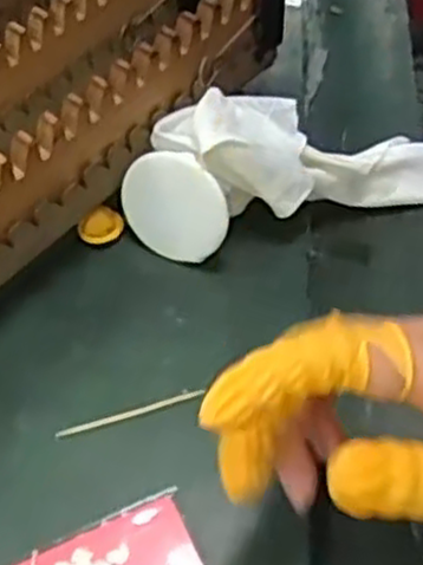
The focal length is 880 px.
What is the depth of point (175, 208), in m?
0.390
